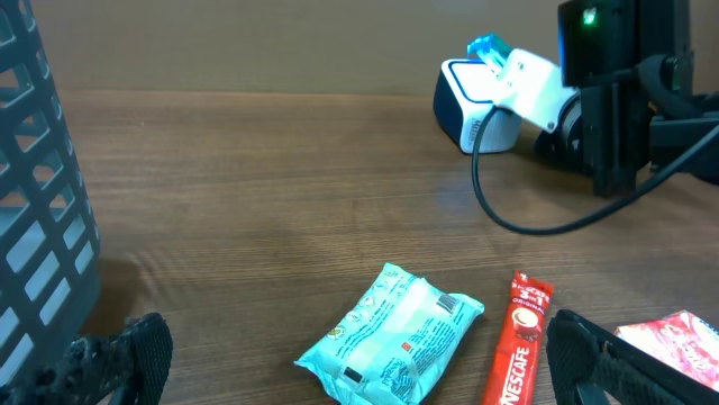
please estimate depth for the white scanner at <482, 99>
No need to be exact.
47 cm
Distance of the white scanner at <482, 99> relative to pixel <384, 197>? No need to be exact.
20 cm
Pixel <560, 233> is less than 18 cm from camera, true? Write 1 for yes and 0 for no.
0
Assess if pixel <691, 57> is at a larger distance from the camera than pixel <384, 197>. Write 1 for yes and 0 for no.
0
How far from the camera would you say pixel <407, 171> is? No need to be exact.
44 cm
Pixel <662, 72> vs pixel <600, 183>: is the first one nearer the camera? Write 1 for yes and 0 for no.
1
